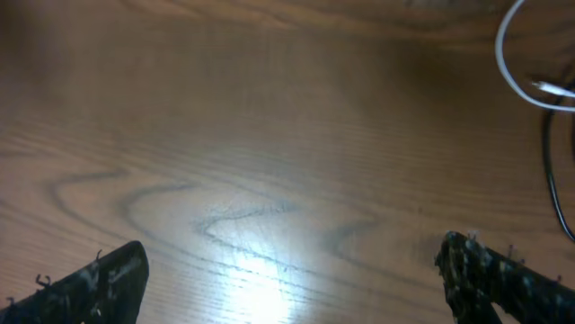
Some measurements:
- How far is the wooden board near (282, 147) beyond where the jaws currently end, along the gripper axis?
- Something like 21.2 cm.
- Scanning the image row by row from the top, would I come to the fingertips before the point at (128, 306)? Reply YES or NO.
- YES.
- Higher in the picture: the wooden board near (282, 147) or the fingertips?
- In the picture, the wooden board near (282, 147) appears higher than the fingertips.
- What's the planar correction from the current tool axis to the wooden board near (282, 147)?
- Go 0.4 cm to the left and 4.3 cm down.
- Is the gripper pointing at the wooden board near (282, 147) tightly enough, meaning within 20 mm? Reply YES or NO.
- NO
